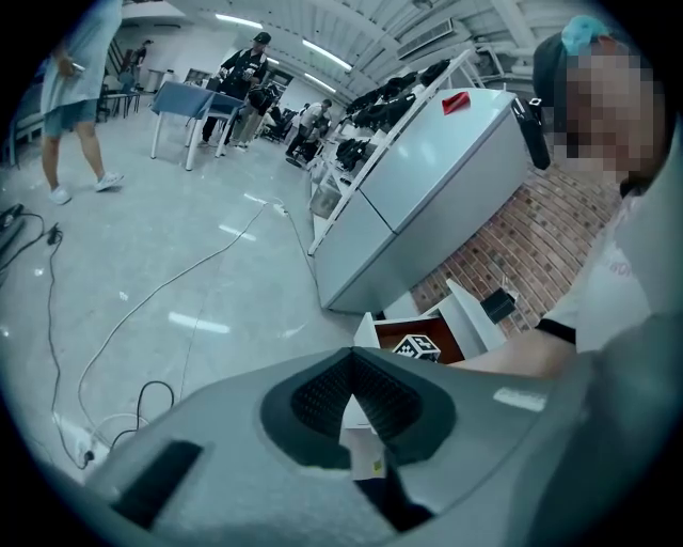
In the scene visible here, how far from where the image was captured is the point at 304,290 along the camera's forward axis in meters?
1.080

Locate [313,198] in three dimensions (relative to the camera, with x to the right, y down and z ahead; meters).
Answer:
(-0.340, -0.727, 1.564)

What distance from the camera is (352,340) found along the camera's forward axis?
3.399ft

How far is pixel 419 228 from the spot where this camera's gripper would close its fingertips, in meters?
0.725

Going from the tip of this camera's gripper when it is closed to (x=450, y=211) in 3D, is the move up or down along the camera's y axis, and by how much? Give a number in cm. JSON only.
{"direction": "up", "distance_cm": 32.7}

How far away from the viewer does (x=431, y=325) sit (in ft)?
1.764

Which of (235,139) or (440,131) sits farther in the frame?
(235,139)

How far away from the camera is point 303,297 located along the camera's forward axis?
1.033 metres

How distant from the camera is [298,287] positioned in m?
1.061

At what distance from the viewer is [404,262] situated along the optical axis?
87.4 cm

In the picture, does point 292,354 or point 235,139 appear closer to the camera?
point 292,354

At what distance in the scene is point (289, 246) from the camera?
1.287 m

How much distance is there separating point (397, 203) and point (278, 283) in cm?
83.0

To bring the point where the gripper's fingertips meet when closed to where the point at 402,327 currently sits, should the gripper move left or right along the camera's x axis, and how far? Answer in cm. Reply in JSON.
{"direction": "right", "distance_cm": 18.2}

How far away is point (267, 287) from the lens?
0.914 m

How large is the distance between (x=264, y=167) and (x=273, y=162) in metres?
0.530

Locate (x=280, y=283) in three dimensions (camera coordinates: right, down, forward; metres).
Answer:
(-0.426, 0.096, 0.993)

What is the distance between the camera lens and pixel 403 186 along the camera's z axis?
681mm

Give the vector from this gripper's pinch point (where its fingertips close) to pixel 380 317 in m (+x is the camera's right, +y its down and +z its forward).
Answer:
(0.285, 0.368, 1.224)

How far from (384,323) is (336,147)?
240.5cm

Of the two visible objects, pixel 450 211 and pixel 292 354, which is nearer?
pixel 450 211

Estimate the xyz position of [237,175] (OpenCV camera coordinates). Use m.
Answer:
(-1.280, -1.095, 1.531)

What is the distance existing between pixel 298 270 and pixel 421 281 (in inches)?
36.13

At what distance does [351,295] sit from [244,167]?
2237 mm

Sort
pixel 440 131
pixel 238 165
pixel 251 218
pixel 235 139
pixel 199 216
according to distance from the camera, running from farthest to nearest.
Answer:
pixel 235 139, pixel 238 165, pixel 251 218, pixel 199 216, pixel 440 131

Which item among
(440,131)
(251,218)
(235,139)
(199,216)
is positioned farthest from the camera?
(235,139)

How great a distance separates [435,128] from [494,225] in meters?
0.675
